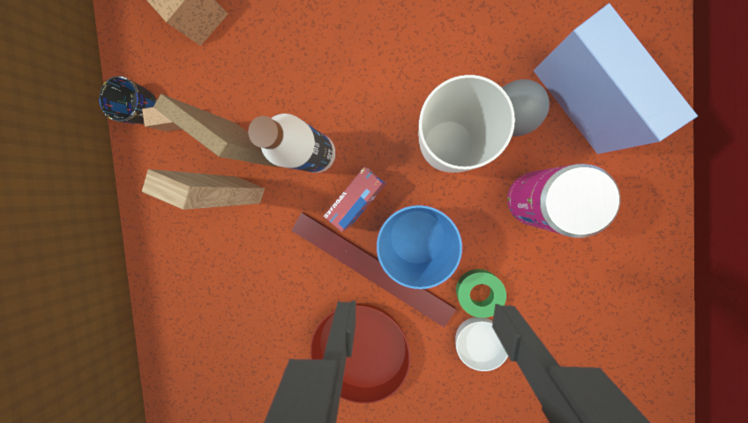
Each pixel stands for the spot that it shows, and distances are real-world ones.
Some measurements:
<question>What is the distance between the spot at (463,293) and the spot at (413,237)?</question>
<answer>Approximately 10.3 cm</answer>
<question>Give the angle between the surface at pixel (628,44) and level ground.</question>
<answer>Approximately 0 deg</answer>
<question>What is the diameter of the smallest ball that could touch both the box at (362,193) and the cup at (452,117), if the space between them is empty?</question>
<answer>Approximately 6.0 cm</answer>
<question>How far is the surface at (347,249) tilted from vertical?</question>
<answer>Approximately 90 deg</answer>
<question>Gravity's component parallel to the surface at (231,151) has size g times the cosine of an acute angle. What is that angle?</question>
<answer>Approximately 0 deg</answer>
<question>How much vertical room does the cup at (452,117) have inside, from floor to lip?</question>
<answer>Approximately 13.2 cm</answer>
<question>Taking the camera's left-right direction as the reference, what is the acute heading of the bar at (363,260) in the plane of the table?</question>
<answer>Approximately 31 deg</answer>
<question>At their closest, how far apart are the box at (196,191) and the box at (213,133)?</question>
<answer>Approximately 3.7 cm</answer>
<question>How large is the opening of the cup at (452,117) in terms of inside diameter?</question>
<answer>Approximately 8.2 cm</answer>
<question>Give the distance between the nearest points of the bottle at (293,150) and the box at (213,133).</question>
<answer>Approximately 2.4 cm</answer>
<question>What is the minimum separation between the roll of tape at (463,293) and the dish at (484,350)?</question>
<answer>Approximately 0.5 cm</answer>
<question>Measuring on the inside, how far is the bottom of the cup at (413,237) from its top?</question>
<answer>Approximately 7.6 cm</answer>
